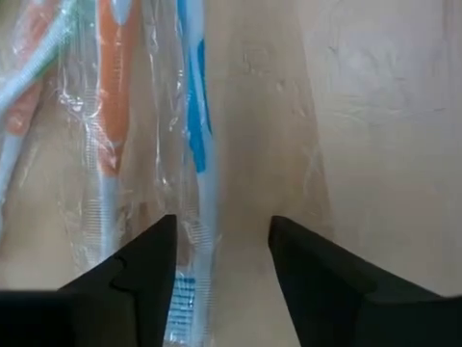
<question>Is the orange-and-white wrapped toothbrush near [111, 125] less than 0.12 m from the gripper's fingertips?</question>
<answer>Yes.</answer>
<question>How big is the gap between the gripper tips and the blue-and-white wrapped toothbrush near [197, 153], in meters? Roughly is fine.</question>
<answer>Close to 0.03 m.</answer>
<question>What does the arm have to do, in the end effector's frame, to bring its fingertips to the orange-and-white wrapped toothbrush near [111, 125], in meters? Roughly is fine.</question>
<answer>Go 0.04 m to the left, 0.03 m up and 0.01 m forward.</answer>
